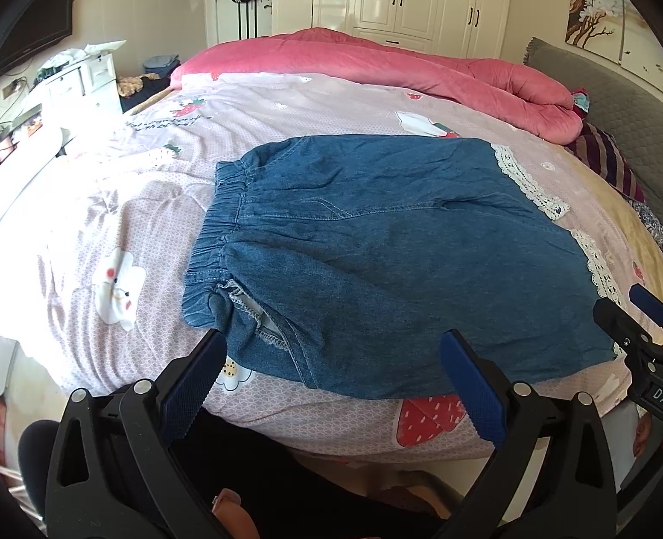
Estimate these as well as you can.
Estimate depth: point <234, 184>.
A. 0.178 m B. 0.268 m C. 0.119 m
B.
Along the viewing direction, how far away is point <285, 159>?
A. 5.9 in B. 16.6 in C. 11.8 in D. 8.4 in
C.
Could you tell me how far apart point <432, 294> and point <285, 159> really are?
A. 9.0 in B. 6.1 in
A.
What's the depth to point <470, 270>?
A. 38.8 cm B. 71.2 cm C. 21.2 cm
C.
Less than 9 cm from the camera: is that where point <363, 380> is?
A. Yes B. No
B.
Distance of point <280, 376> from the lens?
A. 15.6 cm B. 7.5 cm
A.
